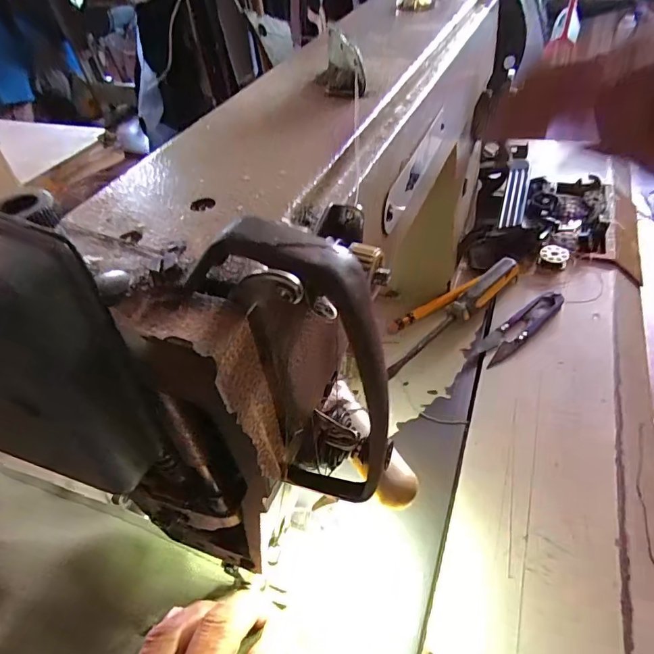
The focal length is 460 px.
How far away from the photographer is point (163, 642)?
0.658 ft

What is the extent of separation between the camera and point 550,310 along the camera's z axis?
15.58 inches

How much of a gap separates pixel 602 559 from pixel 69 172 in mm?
815

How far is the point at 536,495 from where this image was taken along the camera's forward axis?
28.6 cm

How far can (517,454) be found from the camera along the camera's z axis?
0.307m

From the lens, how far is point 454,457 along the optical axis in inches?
12.14

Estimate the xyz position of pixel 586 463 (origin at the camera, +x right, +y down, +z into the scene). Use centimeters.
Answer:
(16.8, 8.8, 30.0)

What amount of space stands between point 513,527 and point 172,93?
117.3 cm

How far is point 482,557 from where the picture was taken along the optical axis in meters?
0.261

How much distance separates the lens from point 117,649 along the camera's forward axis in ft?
0.785

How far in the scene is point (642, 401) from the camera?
340mm

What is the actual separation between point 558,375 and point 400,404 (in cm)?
12.3

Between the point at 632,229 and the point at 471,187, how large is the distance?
0.611 feet

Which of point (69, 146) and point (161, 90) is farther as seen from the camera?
point (161, 90)

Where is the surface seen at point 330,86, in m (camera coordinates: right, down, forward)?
(0.001, -0.100, 0.193)

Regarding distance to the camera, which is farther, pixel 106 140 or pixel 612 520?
pixel 106 140

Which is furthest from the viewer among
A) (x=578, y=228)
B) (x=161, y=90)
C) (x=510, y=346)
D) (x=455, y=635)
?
(x=161, y=90)

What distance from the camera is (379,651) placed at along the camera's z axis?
0.772ft

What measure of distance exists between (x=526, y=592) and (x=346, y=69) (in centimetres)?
27.4

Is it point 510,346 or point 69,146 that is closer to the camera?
point 510,346

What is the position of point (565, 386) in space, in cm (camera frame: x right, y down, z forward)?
(17.7, 4.4, 34.3)

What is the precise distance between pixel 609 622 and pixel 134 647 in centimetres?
24.4

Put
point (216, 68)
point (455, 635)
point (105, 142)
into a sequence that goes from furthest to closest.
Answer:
point (216, 68), point (105, 142), point (455, 635)
